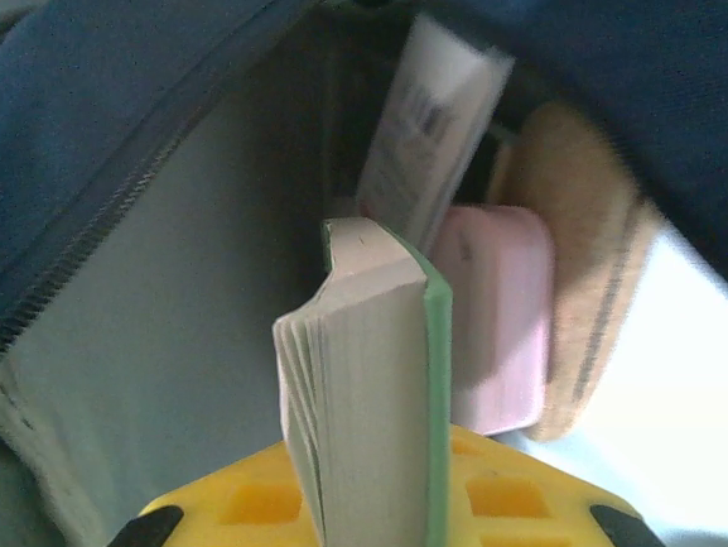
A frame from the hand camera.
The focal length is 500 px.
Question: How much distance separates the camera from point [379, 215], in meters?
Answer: 0.24 m

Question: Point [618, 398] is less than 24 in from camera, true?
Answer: yes

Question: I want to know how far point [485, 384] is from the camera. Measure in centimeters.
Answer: 19 cm

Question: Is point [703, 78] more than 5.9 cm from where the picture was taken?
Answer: yes

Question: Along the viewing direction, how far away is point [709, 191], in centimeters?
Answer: 10 cm

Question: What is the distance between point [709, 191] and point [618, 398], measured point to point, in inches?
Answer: 7 in

